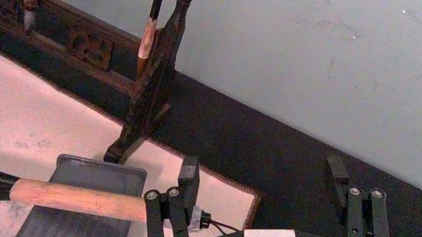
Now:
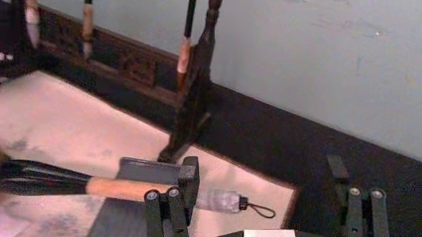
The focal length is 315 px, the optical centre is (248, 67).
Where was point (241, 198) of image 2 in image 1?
[203, 214]
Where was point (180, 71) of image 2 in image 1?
[141, 56]
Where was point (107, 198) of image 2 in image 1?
[35, 207]
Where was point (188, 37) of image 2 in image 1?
[154, 19]
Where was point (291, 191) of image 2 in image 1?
[252, 197]
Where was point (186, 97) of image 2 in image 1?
[146, 87]
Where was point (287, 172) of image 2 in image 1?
[248, 175]
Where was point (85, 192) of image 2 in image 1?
[9, 198]
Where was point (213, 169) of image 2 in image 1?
[169, 168]
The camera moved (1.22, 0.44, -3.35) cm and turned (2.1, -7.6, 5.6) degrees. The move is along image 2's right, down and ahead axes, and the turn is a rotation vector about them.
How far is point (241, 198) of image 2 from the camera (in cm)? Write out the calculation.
In image 1: (203, 214)
Lens distortion: small
Corrected for the turn = (203, 214) rotated by (-2.1, 7.6, -5.6) degrees = (260, 229)
Shift in y = 229 − 198 = 31 px
Pixels from centre = 229 − 67 = 162 px
Depth = (focal length × move down − pixels from centre × move ahead) / shift = (315 × 0.44 − 162 × (-3.35)) / 31 = (138.6 − (-542.7)) / 31 = 681.3 / 31 = 22.0 cm
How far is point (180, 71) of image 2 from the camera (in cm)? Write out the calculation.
In image 1: (141, 56)
Lens distortion: small
Corrected for the turn = (141, 56) rotated by (-2.1, 7.6, -5.6) degrees = (186, 76)
Shift in x = 186 − 180 = 6 px, too small to triangulate
Estimated depth ≈ 31.7 cm
